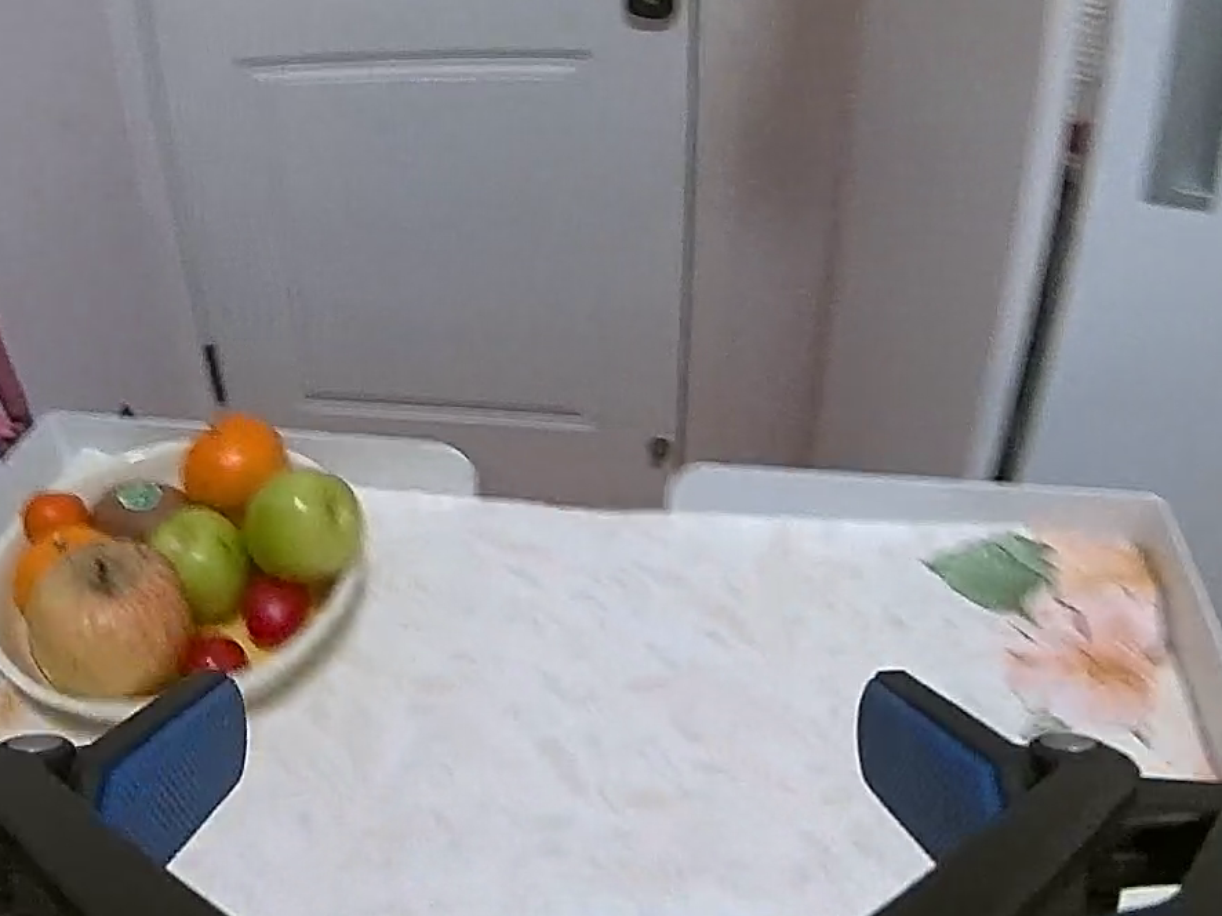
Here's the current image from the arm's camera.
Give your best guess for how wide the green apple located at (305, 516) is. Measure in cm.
Probably around 5.5 cm.
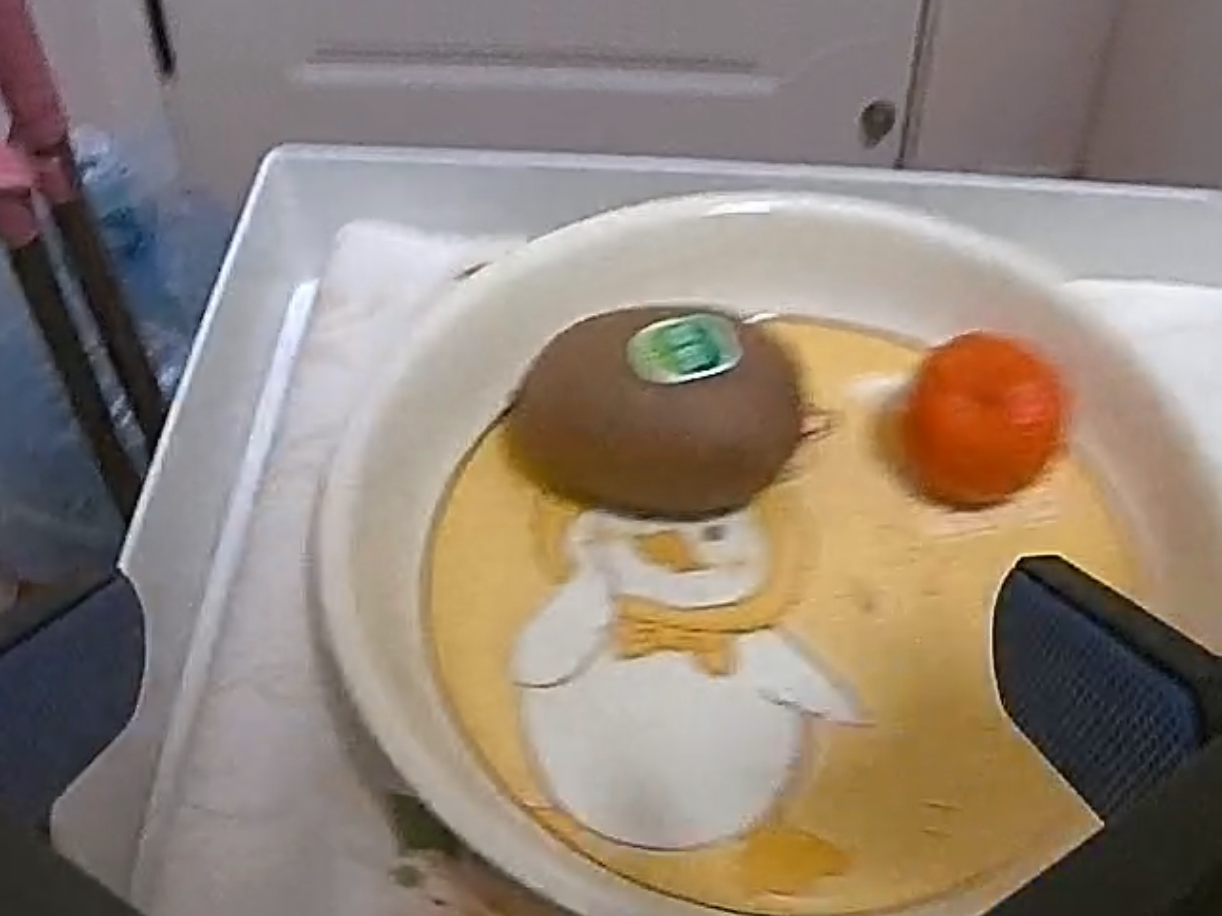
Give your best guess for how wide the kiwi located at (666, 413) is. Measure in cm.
Probably around 6.3 cm.
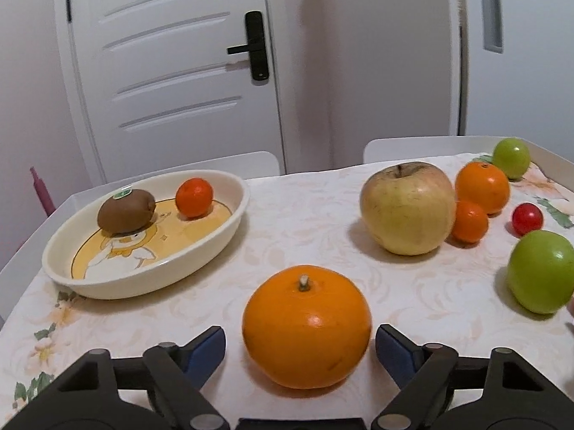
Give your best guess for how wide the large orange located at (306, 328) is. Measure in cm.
Probably around 5.3 cm.
